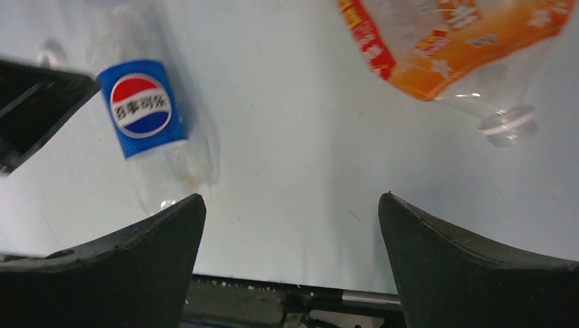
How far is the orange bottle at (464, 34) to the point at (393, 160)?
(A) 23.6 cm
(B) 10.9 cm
(B)
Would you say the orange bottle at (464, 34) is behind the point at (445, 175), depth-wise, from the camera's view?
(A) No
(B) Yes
(A)
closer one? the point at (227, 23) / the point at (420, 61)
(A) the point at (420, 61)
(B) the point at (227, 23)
(A)
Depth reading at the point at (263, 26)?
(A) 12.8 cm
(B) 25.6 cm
(B)
